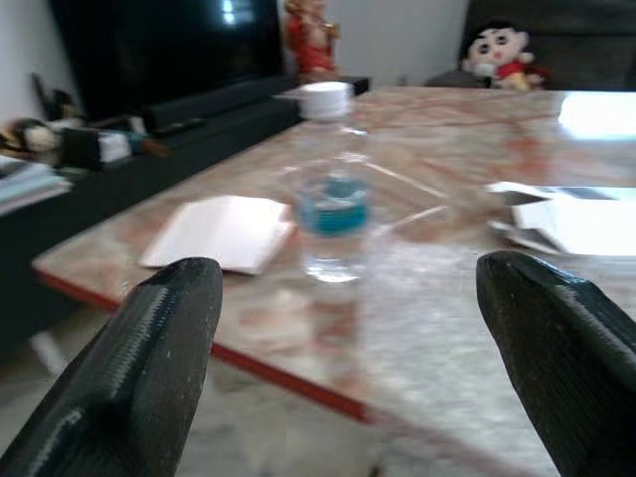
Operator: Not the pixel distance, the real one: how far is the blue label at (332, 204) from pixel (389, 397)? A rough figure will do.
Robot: 126mm
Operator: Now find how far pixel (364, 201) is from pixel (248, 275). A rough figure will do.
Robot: 109mm
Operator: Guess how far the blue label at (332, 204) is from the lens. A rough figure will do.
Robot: 270mm
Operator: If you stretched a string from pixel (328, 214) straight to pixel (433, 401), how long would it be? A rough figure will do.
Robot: 134mm
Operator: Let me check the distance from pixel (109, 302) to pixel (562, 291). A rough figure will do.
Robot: 320mm
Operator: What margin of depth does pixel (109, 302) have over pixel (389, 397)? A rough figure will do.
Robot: 113mm
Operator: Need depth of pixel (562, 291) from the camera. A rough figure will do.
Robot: 72mm
